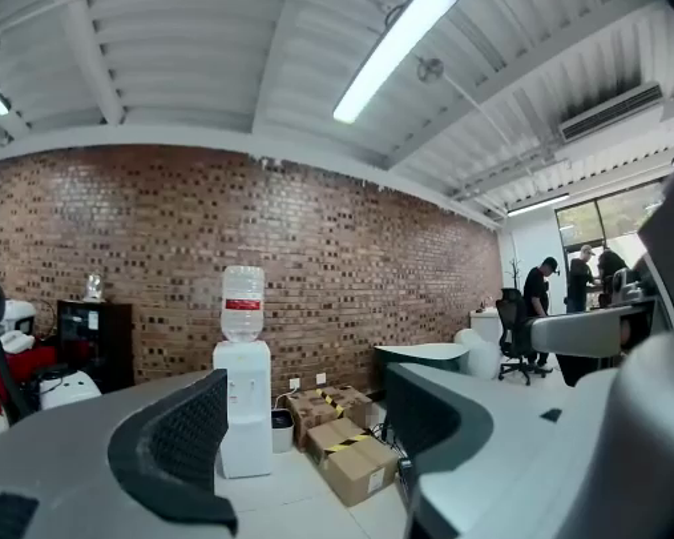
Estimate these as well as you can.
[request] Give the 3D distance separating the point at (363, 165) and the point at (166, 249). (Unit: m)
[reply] 2.24 m
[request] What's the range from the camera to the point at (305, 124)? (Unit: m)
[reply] 1.85 m
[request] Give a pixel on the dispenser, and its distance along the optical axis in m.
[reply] (242, 423), 0.84 m
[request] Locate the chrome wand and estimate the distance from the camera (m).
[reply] No chrome wand in view, so I can't say.
